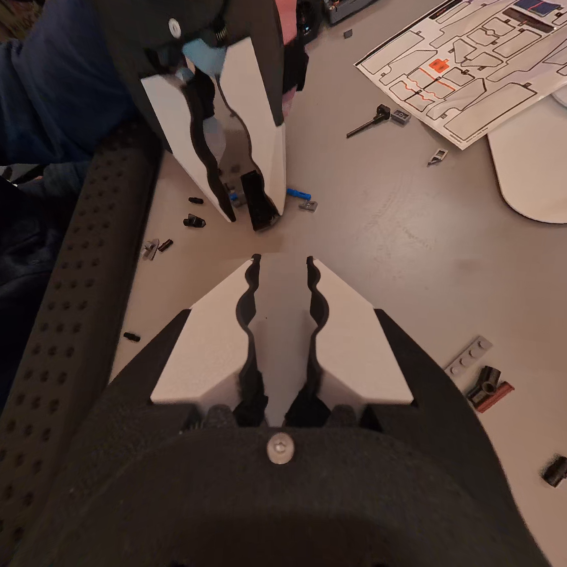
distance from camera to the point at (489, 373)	0.14 m
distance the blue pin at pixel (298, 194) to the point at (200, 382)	0.19 m
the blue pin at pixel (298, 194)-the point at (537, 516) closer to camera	The point at (537, 516)
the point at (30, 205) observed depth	0.35 m
